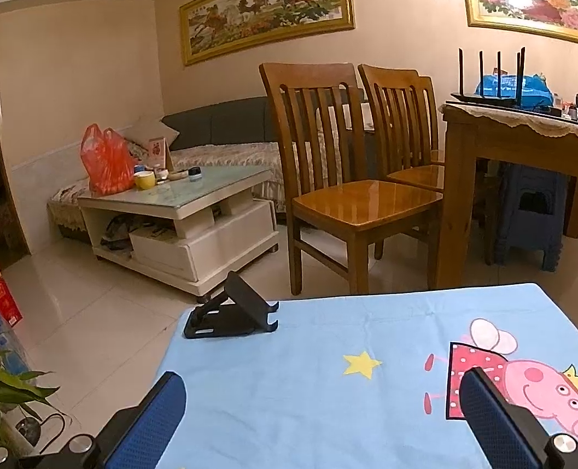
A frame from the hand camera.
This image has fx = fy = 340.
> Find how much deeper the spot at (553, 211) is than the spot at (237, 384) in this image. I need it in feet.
2.7ft
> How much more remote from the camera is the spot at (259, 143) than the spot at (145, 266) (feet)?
3.5ft
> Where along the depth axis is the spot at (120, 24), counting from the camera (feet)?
8.9ft
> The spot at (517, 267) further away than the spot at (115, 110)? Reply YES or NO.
NO
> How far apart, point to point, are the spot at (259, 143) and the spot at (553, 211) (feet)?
7.0ft
